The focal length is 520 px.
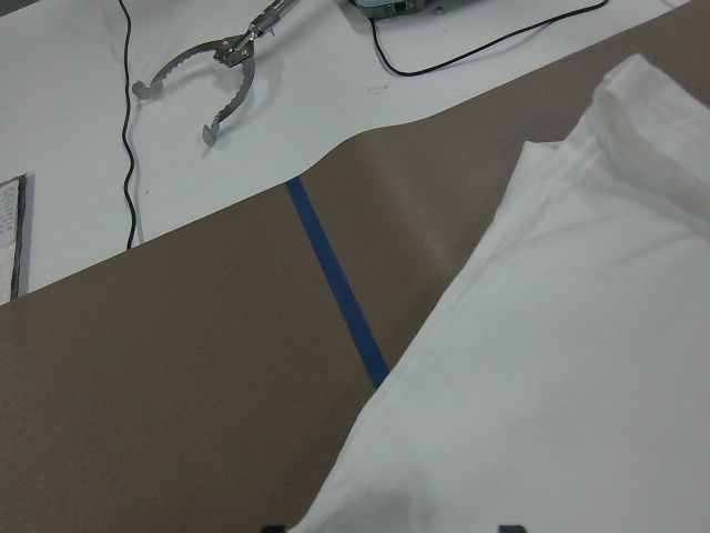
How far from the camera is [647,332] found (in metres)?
0.237

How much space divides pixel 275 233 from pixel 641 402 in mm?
209

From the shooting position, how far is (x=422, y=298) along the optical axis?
0.885 ft

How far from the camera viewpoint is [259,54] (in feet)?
1.957

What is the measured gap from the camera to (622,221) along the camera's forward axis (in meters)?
0.271

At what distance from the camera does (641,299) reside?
9.67 inches

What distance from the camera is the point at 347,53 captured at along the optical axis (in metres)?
0.564

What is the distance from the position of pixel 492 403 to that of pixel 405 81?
0.380 m

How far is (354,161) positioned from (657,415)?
212mm

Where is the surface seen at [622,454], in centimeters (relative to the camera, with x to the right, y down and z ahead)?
(11.0, 7.6, 21.2)

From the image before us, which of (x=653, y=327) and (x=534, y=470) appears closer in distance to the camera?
(x=534, y=470)

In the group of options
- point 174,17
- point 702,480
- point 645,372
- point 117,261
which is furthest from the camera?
point 174,17

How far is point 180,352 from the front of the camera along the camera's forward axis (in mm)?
281

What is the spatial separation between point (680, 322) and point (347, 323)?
0.514ft

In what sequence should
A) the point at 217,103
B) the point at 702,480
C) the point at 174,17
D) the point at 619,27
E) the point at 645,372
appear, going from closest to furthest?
the point at 702,480
the point at 645,372
the point at 619,27
the point at 217,103
the point at 174,17

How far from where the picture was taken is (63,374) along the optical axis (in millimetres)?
289

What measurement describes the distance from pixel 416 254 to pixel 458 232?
27mm

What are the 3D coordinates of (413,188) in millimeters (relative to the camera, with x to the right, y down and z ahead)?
(34, -49, 308)

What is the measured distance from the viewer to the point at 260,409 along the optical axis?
0.255m

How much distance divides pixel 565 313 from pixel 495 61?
348 mm

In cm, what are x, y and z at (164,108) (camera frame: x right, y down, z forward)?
(-21.4, -18.1, 57.8)

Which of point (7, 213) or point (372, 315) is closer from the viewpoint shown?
point (372, 315)

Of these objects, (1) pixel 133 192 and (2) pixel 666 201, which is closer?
(2) pixel 666 201
